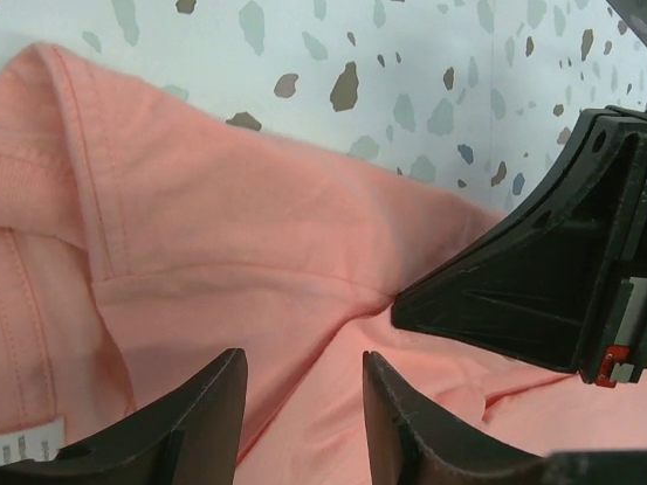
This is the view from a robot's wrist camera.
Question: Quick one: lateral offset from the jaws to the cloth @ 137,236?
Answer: Left: 56 millimeters

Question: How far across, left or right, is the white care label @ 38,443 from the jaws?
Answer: Left: 88 millimeters

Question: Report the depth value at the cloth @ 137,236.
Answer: 153 millimeters

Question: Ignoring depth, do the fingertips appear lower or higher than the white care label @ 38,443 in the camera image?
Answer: Higher

